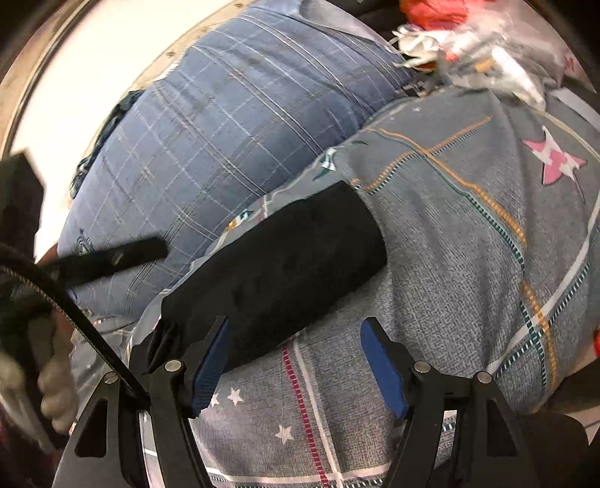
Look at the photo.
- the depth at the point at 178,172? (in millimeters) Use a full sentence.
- The distance between the lens and the point at 178,172 is 437 mm.
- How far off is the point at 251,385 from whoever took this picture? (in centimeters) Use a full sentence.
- The depth of the point at 251,385 is 17.2 cm.
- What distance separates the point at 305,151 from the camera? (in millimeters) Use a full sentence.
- The distance between the lens and the point at 305,151 is 434 mm.
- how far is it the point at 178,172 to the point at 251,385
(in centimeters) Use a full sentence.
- The estimated distance from the point at 251,385 to the point at 178,172 is 45.7 cm.
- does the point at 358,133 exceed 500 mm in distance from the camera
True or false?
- false
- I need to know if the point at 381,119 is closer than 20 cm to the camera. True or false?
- false
